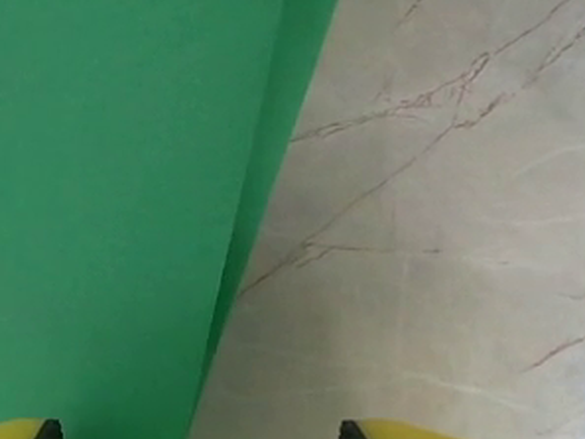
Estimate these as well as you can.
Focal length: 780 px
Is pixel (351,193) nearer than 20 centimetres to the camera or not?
Yes.
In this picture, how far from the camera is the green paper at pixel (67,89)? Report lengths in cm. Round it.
10
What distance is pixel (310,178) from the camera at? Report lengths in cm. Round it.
11
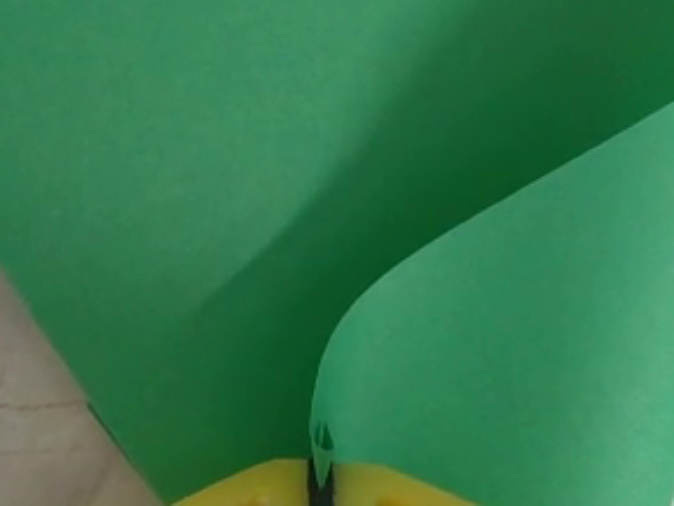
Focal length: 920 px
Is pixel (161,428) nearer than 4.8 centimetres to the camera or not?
No.
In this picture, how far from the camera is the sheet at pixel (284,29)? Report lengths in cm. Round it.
9
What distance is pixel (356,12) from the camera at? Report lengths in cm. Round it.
10
